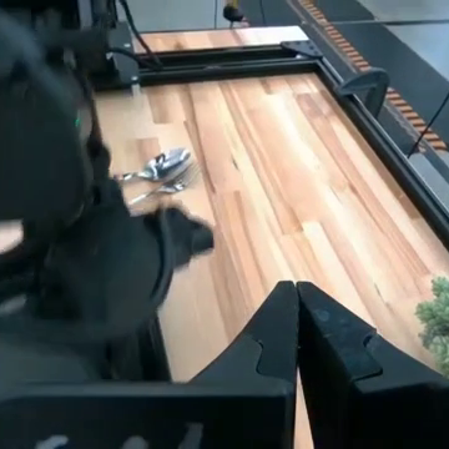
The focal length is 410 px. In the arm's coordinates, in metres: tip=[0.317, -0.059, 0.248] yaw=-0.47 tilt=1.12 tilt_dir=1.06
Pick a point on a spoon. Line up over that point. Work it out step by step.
Spoon: pixel (167, 164)
Going straight down, the gripper lands: below the picture
Offset right in the picture ≈ -0.108 m
Offset up in the picture ≈ 0.338 m
Picture right, in the arm's axes = (cos(yaw), sin(yaw)) = (cos(-0.47), sin(-0.47)) = (0.892, -0.453)
Picture up, in the arm's axes = (-sin(yaw), cos(yaw)) = (0.453, 0.892)
Move = offset right * picture right + offset up * picture up = -0.108 * (0.892, -0.453) + 0.338 * (0.453, 0.892) = (0.057, 0.350) m
New position = tip + move = (0.317, -0.059) + (0.057, 0.350) = (0.374, 0.291) m
Distance to move = sqrt(0.057^2 + 0.350^2) = 0.355 m
Lined up already (within 0.02 m)? 0.355 >= 0.02, so no
